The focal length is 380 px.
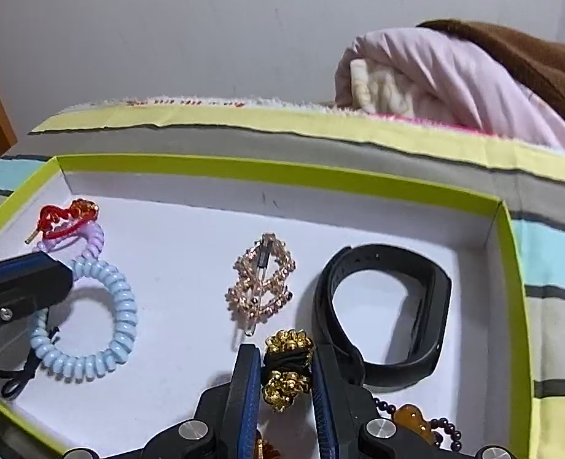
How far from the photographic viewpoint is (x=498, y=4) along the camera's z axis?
3.445 ft

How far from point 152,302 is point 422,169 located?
177mm

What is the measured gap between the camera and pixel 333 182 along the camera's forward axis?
0.181 meters

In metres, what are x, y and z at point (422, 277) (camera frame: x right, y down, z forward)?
(0.060, 0.020, 0.153)

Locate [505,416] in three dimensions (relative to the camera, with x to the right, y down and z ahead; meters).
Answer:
(0.074, 0.059, 0.097)

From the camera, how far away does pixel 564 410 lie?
0.104 meters

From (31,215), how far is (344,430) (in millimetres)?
236

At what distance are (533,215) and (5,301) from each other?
0.261m

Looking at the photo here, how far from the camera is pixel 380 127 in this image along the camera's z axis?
0.265 metres

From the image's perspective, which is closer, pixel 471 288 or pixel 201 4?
pixel 471 288

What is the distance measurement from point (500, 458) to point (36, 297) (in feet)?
0.532

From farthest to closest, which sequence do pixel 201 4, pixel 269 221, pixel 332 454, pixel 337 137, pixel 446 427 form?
pixel 201 4
pixel 337 137
pixel 269 221
pixel 446 427
pixel 332 454

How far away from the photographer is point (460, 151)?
237 mm

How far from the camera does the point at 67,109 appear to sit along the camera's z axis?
38.9 centimetres

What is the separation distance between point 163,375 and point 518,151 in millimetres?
268

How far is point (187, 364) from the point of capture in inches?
5.57

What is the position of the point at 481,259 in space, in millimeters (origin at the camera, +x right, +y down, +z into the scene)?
(96, 13, 164)

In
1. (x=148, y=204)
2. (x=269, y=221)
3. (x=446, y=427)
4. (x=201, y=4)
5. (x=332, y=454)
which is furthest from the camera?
(x=201, y=4)

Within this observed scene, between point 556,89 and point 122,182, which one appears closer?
point 122,182

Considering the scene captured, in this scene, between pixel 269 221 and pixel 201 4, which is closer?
pixel 269 221

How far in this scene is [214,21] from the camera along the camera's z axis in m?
1.017

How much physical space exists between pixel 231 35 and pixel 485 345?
1.156m

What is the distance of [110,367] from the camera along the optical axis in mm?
139
